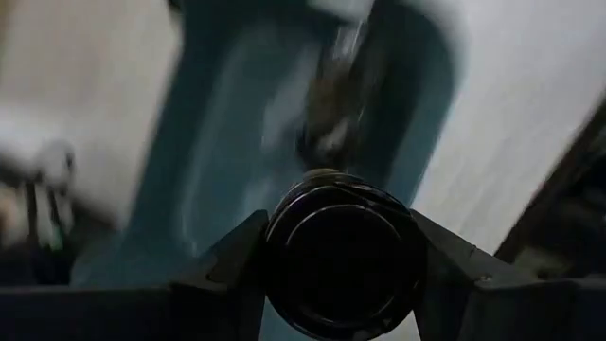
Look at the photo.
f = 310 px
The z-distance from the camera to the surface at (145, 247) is 27cm.
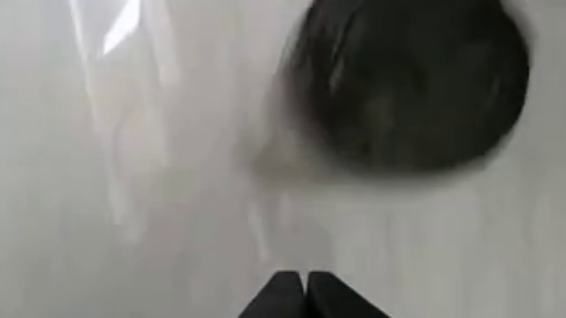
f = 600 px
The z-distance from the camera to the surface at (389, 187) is 22cm.
